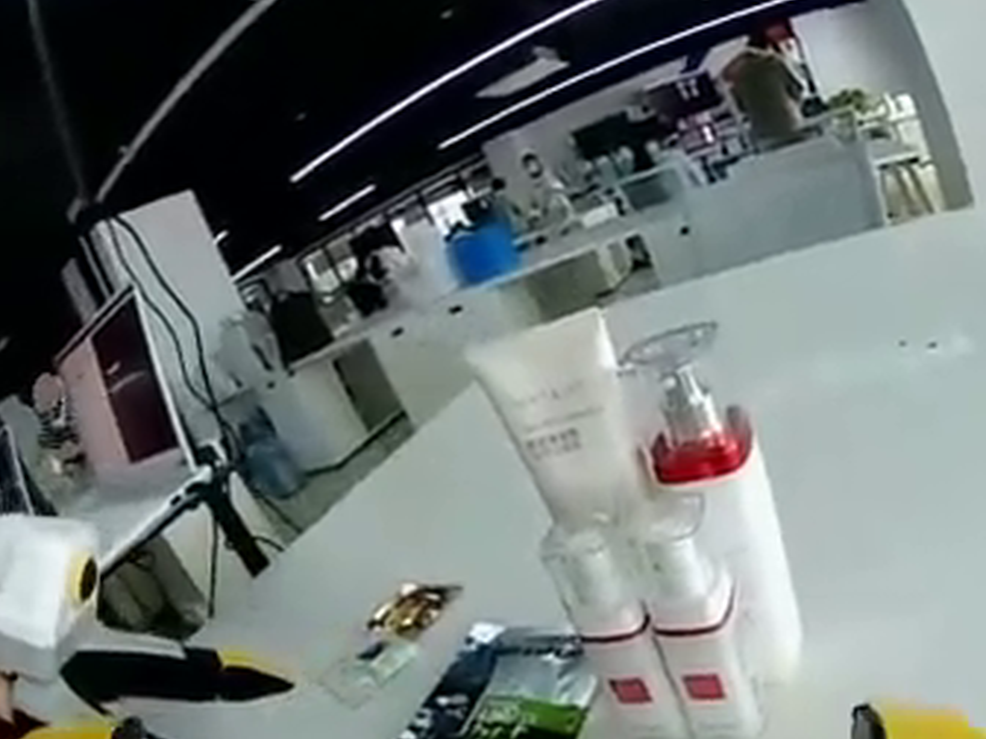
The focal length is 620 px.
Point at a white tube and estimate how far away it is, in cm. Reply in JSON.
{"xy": [553, 385], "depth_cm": 24.1}
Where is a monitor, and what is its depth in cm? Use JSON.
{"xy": [110, 373], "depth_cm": 69.5}
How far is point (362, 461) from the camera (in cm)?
363.0
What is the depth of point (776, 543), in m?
0.23
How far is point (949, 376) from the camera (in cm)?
39.6
